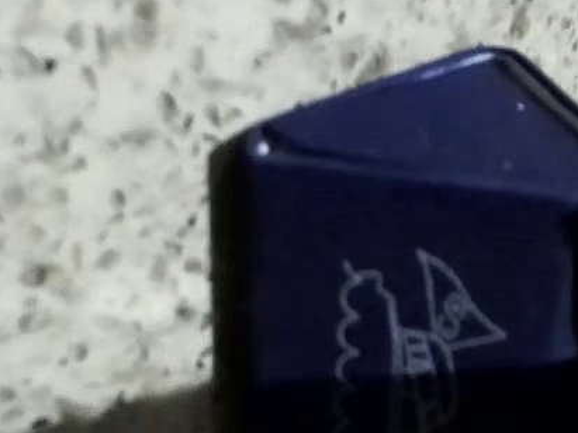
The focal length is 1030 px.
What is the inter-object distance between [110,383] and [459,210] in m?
0.060

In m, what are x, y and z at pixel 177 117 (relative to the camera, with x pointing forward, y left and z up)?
(0.150, 0.015, 0.014)

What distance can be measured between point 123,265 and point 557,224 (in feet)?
0.210

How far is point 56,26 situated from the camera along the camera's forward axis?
130 millimetres

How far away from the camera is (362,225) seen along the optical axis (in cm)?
15.6

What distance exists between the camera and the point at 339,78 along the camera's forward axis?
171mm

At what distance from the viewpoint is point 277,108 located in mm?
164

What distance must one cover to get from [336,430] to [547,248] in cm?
4.7

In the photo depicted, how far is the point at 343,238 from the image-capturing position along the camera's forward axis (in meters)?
0.157

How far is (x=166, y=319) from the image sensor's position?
16.6cm

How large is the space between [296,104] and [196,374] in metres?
0.048

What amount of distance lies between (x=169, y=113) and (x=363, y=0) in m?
0.039

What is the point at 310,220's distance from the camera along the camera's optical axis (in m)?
0.156

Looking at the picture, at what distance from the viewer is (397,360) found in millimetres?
162

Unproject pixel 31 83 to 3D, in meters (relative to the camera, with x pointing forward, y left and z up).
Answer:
(0.131, 0.030, 0.016)

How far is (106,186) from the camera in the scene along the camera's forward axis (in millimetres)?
146

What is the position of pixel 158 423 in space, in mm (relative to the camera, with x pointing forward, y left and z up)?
(174, 21, -35)
